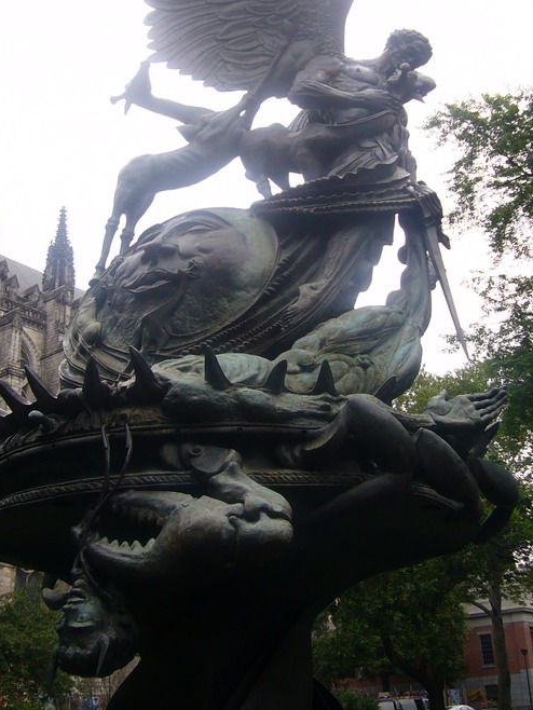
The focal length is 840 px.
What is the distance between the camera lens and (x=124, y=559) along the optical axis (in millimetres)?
3353

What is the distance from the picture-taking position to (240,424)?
375cm

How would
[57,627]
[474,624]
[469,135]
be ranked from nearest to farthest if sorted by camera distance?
[57,627] < [469,135] < [474,624]

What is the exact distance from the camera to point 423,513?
4.10 meters

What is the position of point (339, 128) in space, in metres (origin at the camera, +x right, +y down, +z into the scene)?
(0.52, -1.61, 5.88)

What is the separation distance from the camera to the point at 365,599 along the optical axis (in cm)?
2416

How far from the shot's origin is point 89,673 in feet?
10.6

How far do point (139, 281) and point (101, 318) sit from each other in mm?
359

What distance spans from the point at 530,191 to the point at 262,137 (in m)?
13.0

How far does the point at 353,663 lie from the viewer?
2968 centimetres

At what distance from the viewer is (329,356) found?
4741 mm

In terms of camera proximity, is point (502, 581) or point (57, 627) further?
point (502, 581)

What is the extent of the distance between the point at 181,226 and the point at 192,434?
6.79ft

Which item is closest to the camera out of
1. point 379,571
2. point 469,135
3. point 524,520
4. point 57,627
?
point 57,627

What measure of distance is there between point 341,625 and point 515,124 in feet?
52.4

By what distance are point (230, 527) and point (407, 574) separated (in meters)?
22.0

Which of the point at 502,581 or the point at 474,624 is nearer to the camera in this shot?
the point at 502,581

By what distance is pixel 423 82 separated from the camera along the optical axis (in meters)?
6.08

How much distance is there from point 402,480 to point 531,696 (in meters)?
43.6

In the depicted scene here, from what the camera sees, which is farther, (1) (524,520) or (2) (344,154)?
(1) (524,520)

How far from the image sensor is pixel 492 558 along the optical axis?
2368 centimetres

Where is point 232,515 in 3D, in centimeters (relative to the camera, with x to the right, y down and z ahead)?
(-13, 61, 328)

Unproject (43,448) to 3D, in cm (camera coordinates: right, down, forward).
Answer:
(-103, 43, 388)
